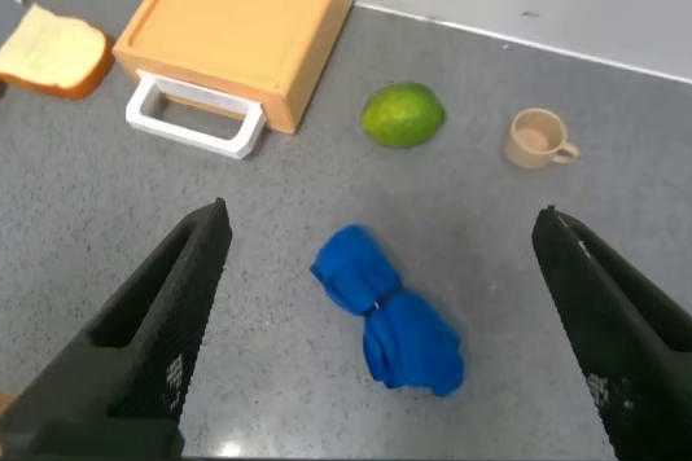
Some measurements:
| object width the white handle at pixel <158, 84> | 6 cm |
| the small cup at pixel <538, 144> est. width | 6 cm |
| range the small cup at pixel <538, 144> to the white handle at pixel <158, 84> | 42 cm |
